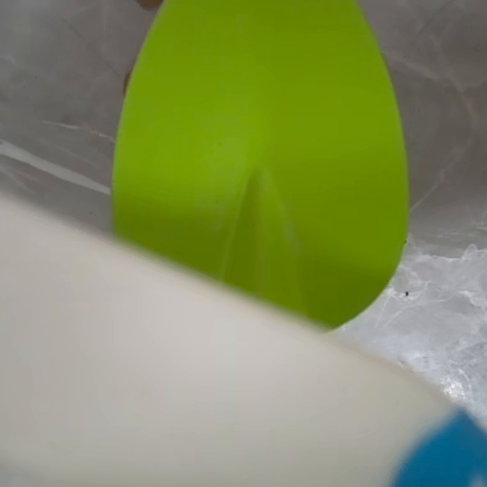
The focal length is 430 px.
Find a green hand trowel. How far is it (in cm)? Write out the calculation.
Position in the image: (262, 186)
Edges: (142, 48), (405, 160)
Span in pixels = sqrt((405 - 142)^2 + (160 - 48)^2) = 286 px
Physical span: about 6.7 cm
Distance from the camera = focal length * physical span / span in pixels = 430 * 6.7 / 286 = 10.1 cm
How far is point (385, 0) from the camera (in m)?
0.205
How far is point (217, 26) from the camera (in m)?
0.104
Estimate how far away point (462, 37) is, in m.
0.211
